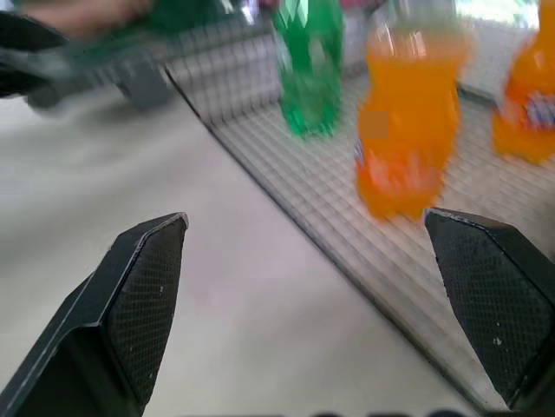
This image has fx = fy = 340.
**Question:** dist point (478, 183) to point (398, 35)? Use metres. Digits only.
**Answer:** 0.148

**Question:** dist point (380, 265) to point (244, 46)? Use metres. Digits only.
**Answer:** 0.357

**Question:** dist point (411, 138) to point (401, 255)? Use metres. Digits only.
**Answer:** 0.076

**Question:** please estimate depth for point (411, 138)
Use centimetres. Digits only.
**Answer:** 21.0

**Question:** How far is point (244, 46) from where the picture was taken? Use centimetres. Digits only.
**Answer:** 45.2

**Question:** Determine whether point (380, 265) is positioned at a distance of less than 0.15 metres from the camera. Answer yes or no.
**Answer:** No.

